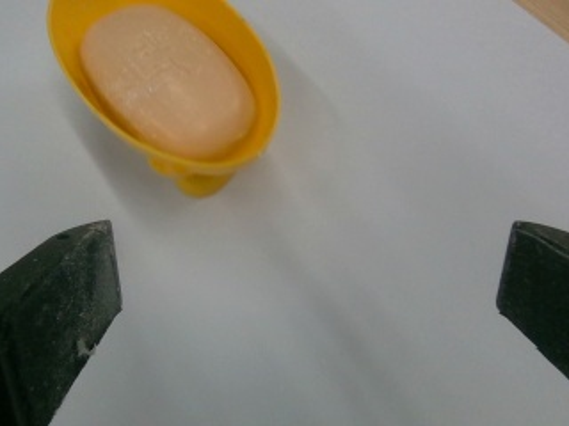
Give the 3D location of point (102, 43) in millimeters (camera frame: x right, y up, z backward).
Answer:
(-85, 79, -177)

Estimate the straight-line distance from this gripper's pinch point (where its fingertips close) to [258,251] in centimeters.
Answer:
7.8

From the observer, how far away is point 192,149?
16.6cm

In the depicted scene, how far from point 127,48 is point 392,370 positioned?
0.188 metres

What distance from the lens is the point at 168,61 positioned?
0.572 ft

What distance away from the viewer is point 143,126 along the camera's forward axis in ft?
0.540

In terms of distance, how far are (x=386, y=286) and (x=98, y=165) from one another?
16.0 cm

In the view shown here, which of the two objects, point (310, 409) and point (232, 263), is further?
point (232, 263)

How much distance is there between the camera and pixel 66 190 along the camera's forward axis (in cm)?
19.7

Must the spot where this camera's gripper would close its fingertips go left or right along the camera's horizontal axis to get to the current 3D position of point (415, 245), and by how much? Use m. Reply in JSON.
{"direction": "right", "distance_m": 0.057}

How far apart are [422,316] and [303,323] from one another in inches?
2.15

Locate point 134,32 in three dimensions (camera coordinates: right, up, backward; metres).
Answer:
(-0.071, 0.085, -0.180)

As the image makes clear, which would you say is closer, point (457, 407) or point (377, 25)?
point (457, 407)

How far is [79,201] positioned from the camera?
0.195m

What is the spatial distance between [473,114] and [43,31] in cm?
26.4

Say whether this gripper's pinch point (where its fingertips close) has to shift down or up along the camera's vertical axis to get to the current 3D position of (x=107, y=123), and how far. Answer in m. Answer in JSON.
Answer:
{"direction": "up", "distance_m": 0.044}

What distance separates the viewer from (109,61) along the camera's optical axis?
0.570 feet

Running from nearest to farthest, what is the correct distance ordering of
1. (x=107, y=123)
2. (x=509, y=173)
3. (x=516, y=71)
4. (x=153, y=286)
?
(x=107, y=123), (x=153, y=286), (x=509, y=173), (x=516, y=71)

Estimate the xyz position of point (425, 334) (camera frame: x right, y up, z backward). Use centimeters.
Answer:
(6.4, -5.5, -17.5)

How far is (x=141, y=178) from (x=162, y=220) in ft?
0.090

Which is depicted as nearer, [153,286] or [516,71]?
[153,286]

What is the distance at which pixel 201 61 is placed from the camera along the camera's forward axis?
0.580ft

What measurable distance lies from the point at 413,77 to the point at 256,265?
143mm

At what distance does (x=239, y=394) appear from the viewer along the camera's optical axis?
16.4 centimetres

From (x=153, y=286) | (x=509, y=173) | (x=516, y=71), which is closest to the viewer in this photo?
(x=153, y=286)

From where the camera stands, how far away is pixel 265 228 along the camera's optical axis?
192 millimetres

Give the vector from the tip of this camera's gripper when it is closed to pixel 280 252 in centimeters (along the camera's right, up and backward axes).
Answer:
(-0.9, -1.3, -7.5)
